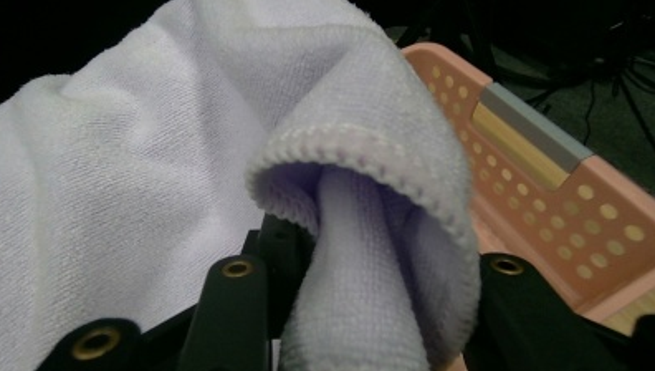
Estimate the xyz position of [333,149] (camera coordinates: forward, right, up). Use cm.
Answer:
(6.1, 0.1, 0.6)

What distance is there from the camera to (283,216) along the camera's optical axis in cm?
8.4

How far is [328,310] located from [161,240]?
0.100 metres

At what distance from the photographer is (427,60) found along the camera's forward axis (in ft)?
0.944

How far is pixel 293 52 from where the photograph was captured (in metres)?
0.099

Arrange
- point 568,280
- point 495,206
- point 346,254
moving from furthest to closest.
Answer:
point 495,206 → point 568,280 → point 346,254

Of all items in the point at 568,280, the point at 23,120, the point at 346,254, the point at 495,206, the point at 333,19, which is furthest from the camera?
the point at 495,206

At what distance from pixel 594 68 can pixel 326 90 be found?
1.574m

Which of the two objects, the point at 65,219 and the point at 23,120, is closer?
the point at 65,219

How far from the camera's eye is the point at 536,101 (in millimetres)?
1307

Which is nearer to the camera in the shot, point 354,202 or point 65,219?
point 354,202

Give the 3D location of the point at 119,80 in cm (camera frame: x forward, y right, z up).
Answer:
(16.5, -9.8, 4.9)

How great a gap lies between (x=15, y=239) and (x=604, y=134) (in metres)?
1.491

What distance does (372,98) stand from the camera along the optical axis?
0.070 m

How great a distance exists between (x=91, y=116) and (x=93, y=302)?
77 mm

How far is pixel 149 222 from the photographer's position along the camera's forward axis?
0.139 metres

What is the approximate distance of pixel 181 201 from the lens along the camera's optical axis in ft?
0.478

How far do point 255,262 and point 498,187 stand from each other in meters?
0.244

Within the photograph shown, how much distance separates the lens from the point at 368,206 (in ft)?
0.255

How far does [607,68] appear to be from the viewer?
129.7 centimetres

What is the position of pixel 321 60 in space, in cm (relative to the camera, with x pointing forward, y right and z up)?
(9.4, -0.2, 3.3)

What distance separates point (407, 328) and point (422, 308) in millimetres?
17

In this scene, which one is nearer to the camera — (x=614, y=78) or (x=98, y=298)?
(x=98, y=298)
